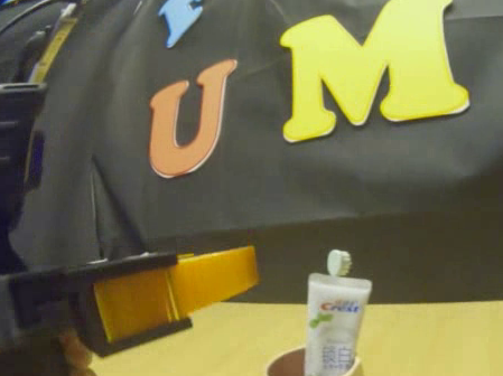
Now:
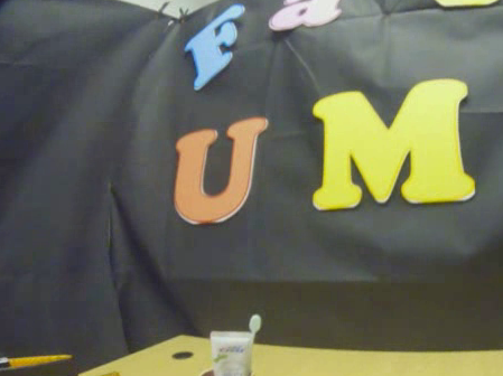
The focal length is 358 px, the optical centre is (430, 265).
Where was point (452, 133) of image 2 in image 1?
[436, 41]
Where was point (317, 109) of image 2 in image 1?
[285, 38]
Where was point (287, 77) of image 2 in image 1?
[256, 17]
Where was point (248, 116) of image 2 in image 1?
[217, 61]
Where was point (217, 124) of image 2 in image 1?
[188, 74]
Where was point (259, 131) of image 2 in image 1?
[228, 72]
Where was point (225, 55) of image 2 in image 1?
[196, 10]
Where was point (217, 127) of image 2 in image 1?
[188, 76]
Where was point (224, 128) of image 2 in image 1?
[195, 76]
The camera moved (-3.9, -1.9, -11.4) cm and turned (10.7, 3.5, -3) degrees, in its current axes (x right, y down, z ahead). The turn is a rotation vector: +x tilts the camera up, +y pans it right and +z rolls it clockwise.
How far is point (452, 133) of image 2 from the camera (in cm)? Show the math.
In image 1: (436, 41)
Lens distortion: too large to triangulate
Depth ~ 65.2 cm
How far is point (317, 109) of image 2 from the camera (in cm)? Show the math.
In image 1: (285, 38)
Lens distortion: too large to triangulate
Depth ~ 69.3 cm
